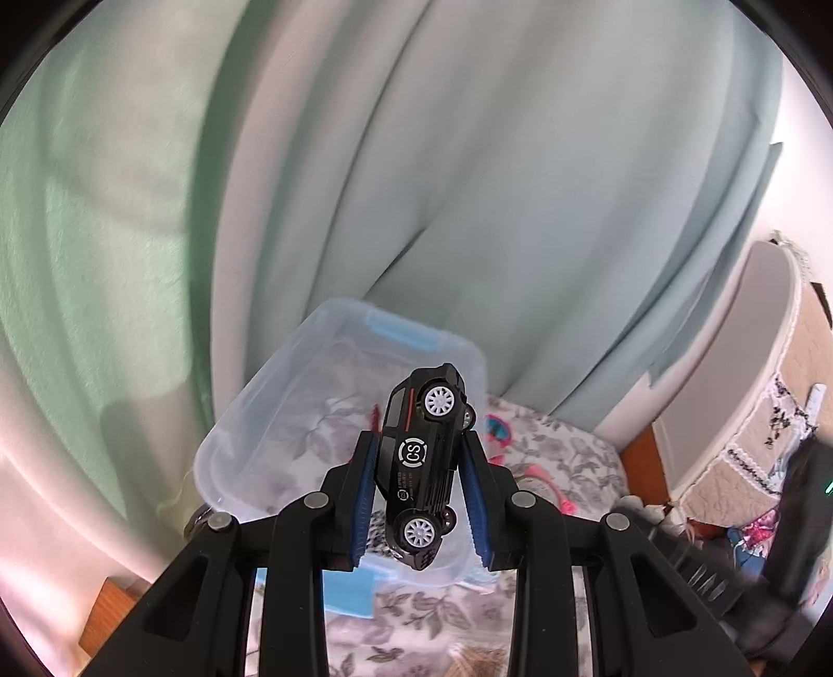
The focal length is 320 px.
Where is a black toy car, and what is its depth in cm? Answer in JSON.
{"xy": [426, 417], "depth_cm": 10.5}
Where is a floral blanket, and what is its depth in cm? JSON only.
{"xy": [455, 630], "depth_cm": 24.9}
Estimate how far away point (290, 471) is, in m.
0.357
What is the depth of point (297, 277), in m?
0.370
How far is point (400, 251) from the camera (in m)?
0.450
